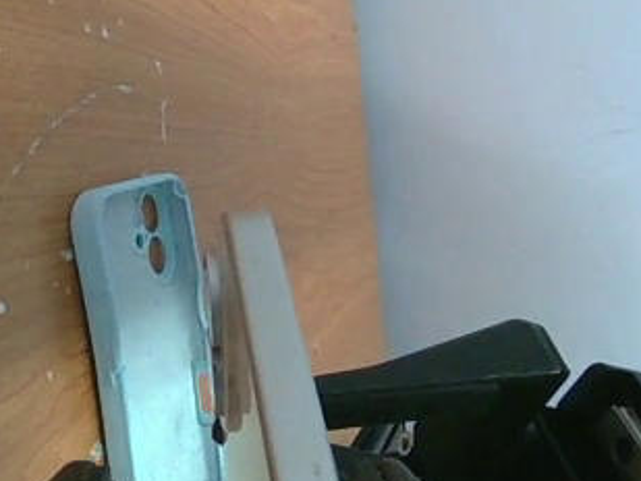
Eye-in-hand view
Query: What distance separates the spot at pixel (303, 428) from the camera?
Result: In this image, the depth of the spot at pixel (303, 428) is roughly 10 cm.
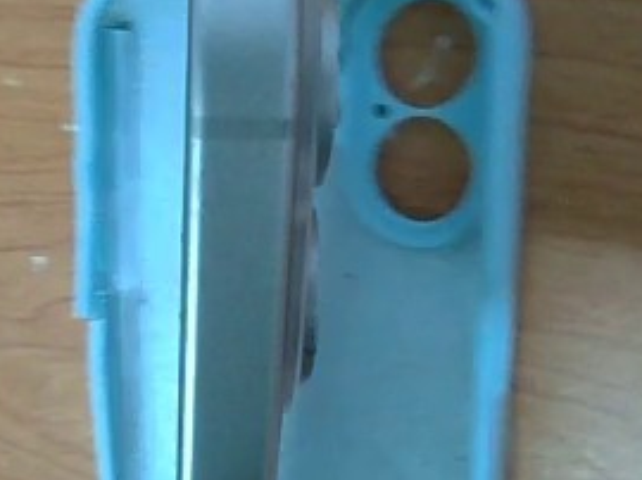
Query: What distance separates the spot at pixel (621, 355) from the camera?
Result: In this image, the depth of the spot at pixel (621, 355) is roughly 14 cm.
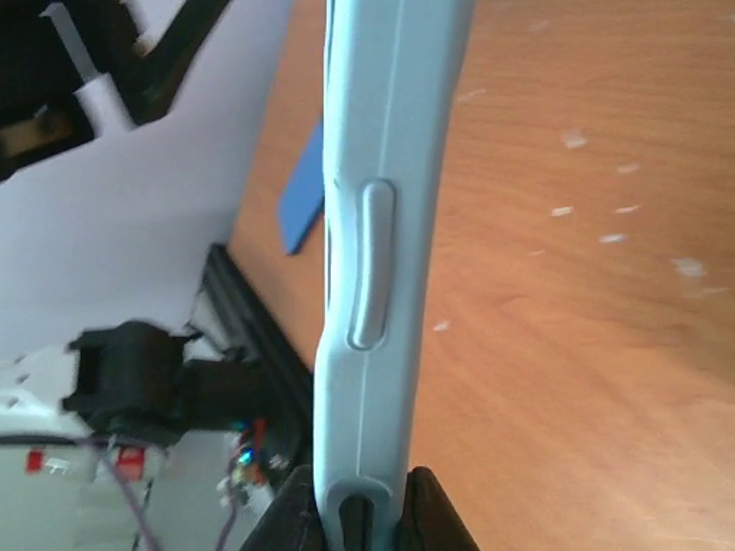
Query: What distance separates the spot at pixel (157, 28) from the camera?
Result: In this image, the depth of the spot at pixel (157, 28) is roughly 63 cm.
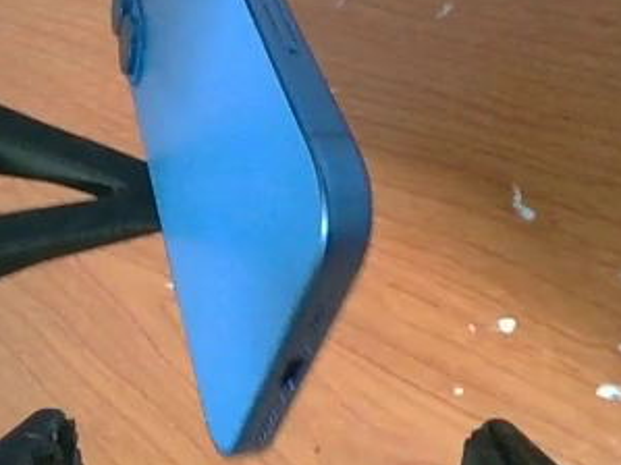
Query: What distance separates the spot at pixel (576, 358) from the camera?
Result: In this image, the depth of the spot at pixel (576, 358) is roughly 20 cm.
